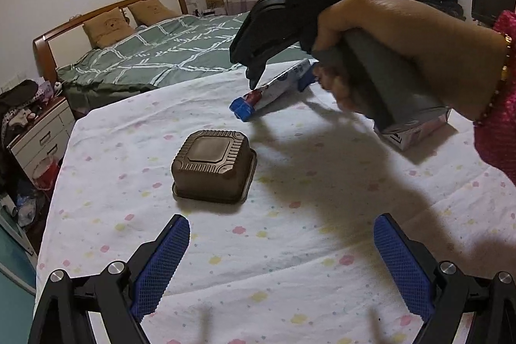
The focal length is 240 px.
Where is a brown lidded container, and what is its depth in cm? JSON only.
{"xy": [212, 165], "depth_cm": 18.0}
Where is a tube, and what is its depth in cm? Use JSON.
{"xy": [265, 92], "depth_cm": 28.1}
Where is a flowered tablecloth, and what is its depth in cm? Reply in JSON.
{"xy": [319, 286], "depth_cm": 13.3}
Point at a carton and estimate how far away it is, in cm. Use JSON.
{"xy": [416, 134], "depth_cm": 22.3}
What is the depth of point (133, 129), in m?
0.27
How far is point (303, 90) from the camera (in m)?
0.31
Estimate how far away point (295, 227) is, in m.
0.17
